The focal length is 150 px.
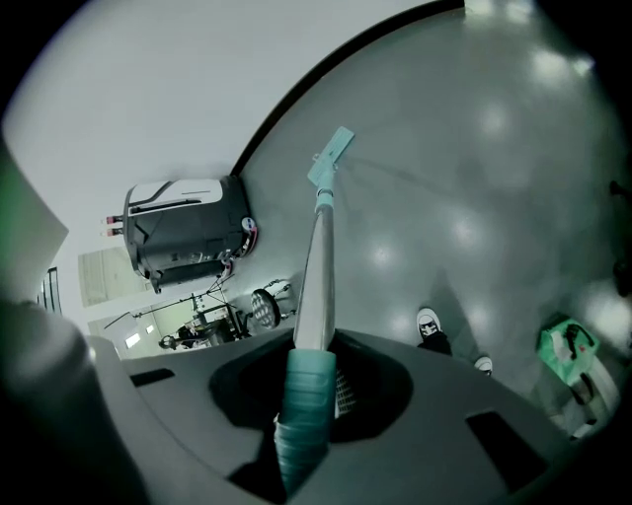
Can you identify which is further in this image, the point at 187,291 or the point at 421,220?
the point at 187,291

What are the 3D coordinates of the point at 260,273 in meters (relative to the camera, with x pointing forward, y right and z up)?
(1.388, -0.532, -0.189)

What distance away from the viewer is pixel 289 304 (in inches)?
46.74

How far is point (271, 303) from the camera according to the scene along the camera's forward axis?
3.281 ft

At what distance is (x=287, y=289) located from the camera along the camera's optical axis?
1165 mm

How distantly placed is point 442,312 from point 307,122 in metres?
1.281

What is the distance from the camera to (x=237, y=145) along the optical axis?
3.245 feet

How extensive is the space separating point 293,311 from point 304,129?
129.0 cm

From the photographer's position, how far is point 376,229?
0.664 metres

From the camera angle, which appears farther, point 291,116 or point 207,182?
point 207,182

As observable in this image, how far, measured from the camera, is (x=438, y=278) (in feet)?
1.726

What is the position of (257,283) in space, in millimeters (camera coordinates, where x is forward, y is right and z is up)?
(1471, -599, -304)

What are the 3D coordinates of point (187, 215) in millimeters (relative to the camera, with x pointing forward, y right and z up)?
(891, -953, 290)

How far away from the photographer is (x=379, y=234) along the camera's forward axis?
2.164 ft

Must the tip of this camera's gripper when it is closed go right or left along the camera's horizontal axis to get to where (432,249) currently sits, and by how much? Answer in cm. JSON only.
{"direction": "right", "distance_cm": 49.5}

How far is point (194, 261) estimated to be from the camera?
111.7 centimetres

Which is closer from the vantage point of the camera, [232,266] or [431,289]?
[431,289]

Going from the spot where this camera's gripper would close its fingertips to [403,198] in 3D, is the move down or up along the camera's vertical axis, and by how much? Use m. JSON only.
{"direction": "up", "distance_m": 0.292}

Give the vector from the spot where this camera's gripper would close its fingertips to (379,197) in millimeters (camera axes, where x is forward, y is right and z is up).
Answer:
(519, 302, 312)

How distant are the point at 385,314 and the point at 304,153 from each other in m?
1.044

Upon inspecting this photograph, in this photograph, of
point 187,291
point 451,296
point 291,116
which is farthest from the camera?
point 187,291

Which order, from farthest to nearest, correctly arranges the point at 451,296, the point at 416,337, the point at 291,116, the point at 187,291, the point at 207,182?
the point at 187,291, the point at 207,182, the point at 291,116, the point at 416,337, the point at 451,296

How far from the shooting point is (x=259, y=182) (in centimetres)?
115.5

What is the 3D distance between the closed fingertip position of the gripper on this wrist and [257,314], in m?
1.208

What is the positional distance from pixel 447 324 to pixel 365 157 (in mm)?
874

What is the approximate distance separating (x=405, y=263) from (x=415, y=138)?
552mm

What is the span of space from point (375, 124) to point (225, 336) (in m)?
2.328
